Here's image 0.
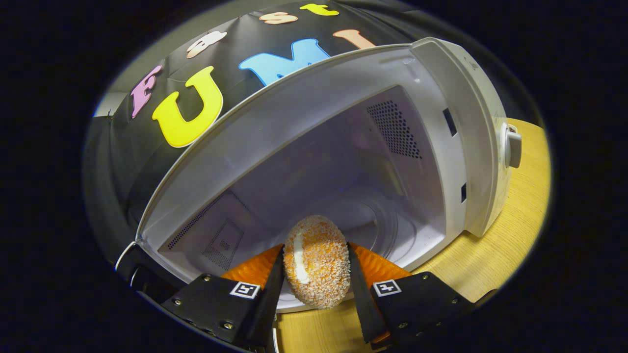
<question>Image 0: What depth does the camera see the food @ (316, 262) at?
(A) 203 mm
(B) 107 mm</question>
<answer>(B) 107 mm</answer>
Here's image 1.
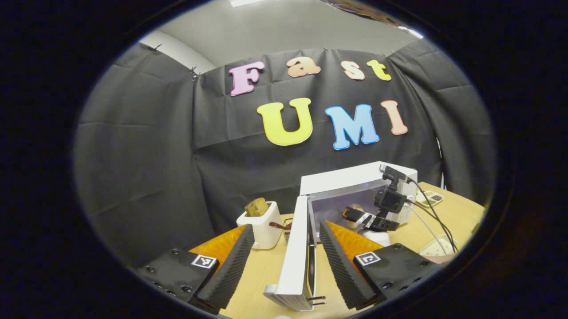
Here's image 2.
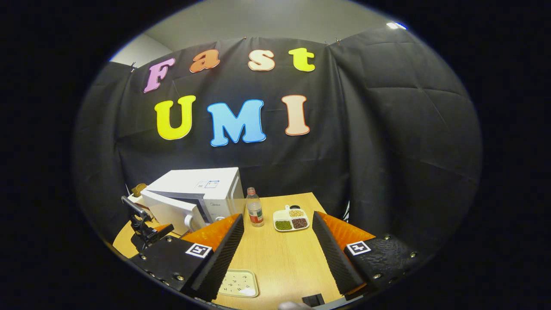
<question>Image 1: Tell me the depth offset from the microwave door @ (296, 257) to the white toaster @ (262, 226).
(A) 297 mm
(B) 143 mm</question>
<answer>(A) 297 mm</answer>
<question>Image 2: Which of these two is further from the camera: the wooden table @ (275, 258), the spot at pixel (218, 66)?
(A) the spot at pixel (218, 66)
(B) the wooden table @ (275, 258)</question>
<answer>(A) the spot at pixel (218, 66)</answer>
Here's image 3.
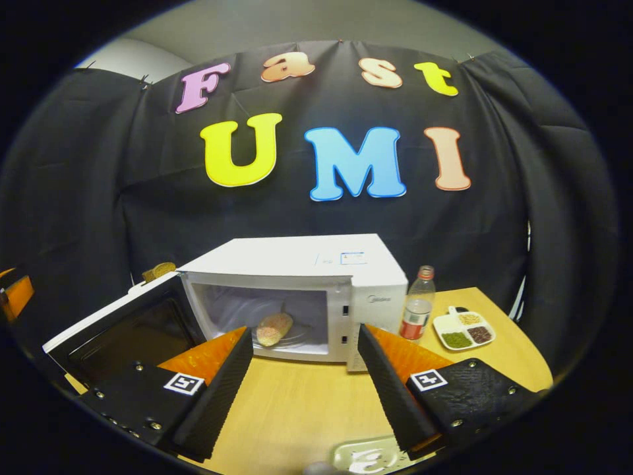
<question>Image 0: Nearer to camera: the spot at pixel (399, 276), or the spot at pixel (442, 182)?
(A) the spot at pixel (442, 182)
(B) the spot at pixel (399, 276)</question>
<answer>(B) the spot at pixel (399, 276)</answer>
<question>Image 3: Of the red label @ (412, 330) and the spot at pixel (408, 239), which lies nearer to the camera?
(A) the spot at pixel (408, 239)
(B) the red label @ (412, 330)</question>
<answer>(B) the red label @ (412, 330)</answer>
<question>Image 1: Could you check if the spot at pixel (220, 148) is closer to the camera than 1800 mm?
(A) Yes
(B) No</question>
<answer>(A) Yes</answer>
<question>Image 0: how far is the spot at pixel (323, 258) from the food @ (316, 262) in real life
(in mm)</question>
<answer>6 mm</answer>
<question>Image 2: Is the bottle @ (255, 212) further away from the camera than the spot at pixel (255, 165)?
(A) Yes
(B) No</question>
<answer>(B) No</answer>
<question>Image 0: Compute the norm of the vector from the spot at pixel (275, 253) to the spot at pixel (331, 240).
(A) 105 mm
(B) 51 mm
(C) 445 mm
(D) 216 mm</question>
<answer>(B) 51 mm</answer>
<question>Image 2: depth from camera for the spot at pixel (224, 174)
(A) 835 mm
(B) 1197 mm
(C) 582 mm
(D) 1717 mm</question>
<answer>(C) 582 mm</answer>
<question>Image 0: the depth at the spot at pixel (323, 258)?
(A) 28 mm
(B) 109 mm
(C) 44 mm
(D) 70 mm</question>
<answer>(B) 109 mm</answer>
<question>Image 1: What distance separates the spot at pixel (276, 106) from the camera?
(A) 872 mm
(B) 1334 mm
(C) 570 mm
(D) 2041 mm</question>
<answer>(A) 872 mm</answer>
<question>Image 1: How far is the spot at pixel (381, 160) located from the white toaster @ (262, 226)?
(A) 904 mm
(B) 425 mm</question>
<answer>(A) 904 mm</answer>
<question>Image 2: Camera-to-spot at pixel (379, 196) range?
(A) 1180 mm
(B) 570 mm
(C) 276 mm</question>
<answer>(B) 570 mm</answer>
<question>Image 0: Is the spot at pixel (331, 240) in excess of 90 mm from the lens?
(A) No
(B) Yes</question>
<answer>(B) Yes</answer>
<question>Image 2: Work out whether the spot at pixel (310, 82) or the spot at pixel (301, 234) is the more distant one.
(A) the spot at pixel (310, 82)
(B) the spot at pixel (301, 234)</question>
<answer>(A) the spot at pixel (310, 82)</answer>
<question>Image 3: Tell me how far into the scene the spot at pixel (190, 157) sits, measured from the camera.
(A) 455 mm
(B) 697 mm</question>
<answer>(B) 697 mm</answer>
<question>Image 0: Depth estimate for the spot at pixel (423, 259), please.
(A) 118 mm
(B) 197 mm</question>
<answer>(A) 118 mm</answer>
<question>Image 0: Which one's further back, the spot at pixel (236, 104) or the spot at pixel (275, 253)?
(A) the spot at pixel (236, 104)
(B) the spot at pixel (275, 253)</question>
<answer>(A) the spot at pixel (236, 104)</answer>
